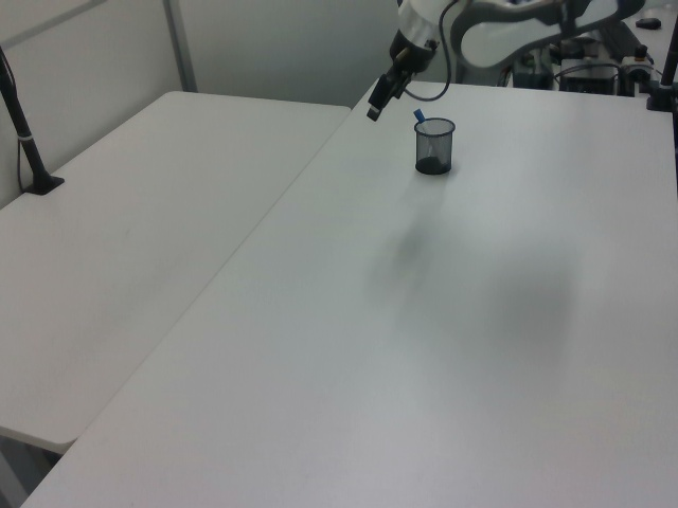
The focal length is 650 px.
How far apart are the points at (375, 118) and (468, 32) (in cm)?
29.2
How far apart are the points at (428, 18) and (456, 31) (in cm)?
9.1
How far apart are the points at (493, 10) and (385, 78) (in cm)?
23.6
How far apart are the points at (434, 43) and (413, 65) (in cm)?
5.6
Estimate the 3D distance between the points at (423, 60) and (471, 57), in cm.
16.1
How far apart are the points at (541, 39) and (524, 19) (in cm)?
3.8
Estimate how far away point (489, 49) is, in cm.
91.3
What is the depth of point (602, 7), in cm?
85.1
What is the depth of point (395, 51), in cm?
108.3
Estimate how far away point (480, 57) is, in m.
0.93
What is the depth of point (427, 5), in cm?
99.5
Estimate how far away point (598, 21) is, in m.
0.87
